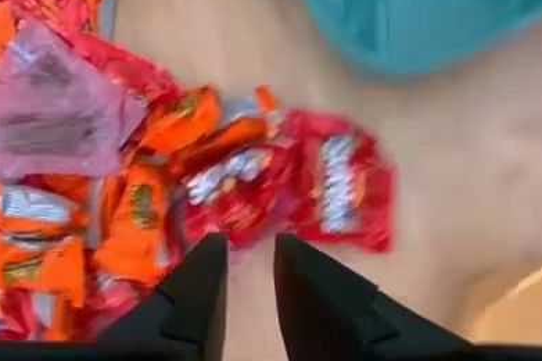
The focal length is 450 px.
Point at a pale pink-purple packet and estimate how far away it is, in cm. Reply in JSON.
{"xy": [35, 114], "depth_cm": 29.1}
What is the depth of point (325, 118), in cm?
27.9
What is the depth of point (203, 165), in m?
0.275
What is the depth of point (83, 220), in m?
0.284
